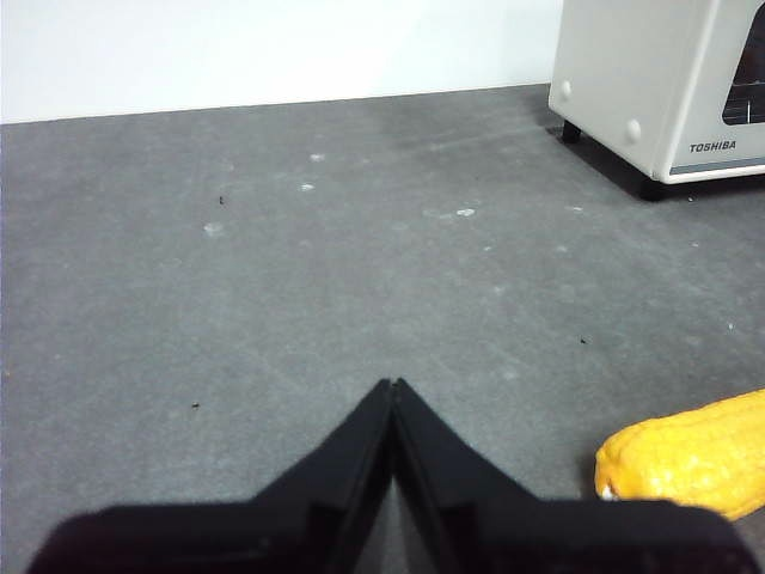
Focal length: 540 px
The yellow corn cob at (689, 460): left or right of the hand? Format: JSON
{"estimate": "right"}
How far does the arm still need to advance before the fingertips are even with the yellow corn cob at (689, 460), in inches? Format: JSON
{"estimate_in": 2.4}
